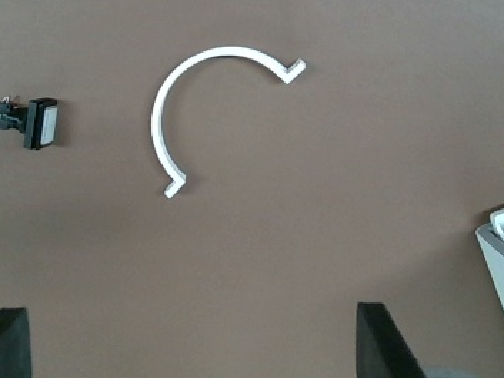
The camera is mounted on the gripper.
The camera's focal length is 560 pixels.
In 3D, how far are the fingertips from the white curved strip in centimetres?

About 41.9 cm.

